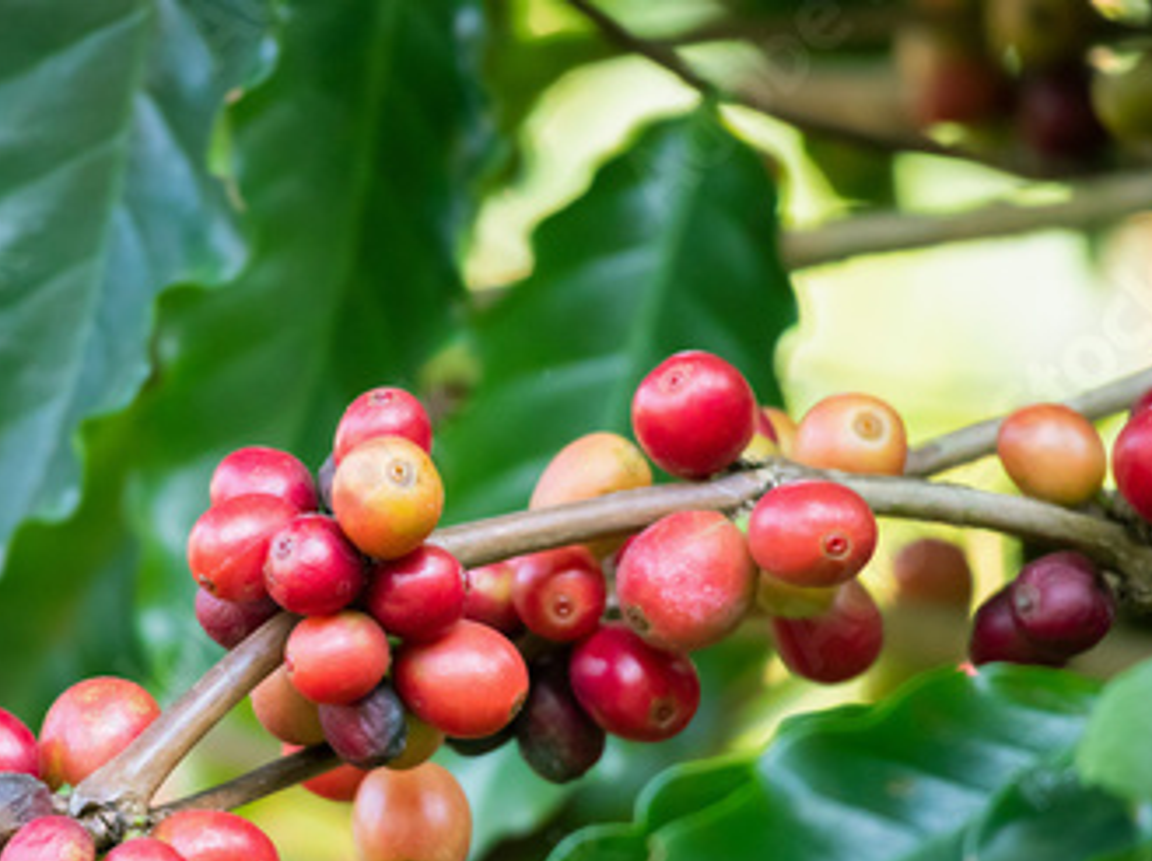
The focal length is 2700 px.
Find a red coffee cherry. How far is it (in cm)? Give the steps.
Position in the image: (688, 582)
Edge pixels: (639, 631), (733, 526)
Size in pixels = sqrt((733 - 639)**2 + (631 - 526)**2) = 141 px
True size ~ 1.5 cm
Depth = focal length * true size / size in pixels = 2700 * 1.5 / 141 = 28.7 cm
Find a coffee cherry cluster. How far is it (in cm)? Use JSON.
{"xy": [362, 628], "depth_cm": 28.3}
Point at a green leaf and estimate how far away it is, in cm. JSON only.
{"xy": [831, 859], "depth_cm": 29.0}
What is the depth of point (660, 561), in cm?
29.2
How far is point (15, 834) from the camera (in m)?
0.280
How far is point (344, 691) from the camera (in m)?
0.284
